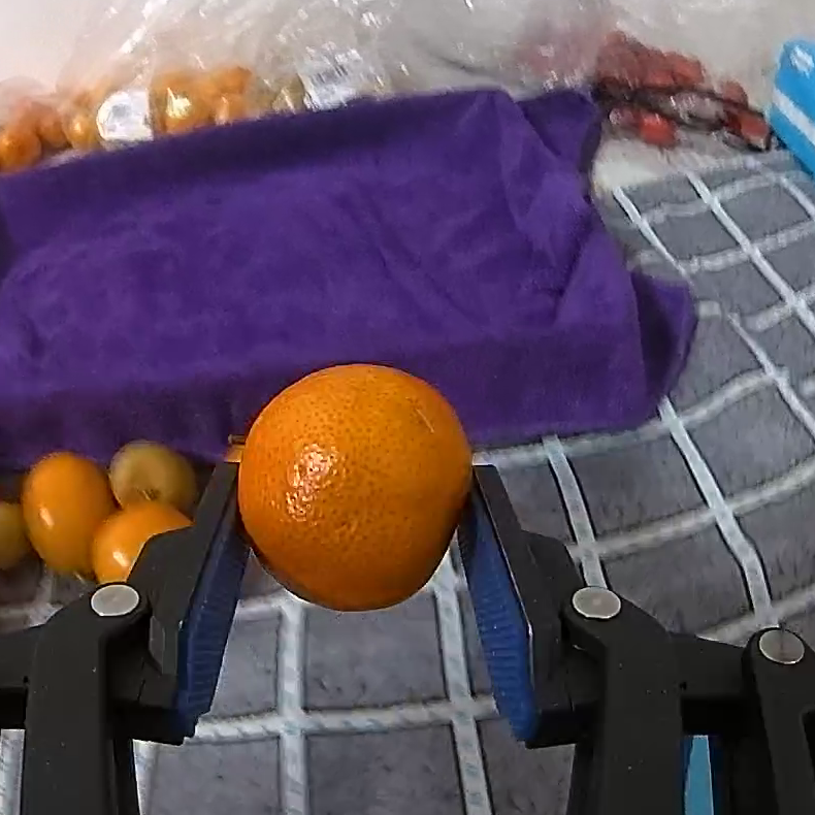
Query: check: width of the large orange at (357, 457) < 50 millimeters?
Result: Yes
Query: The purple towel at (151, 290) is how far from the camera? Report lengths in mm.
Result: 288 millimeters
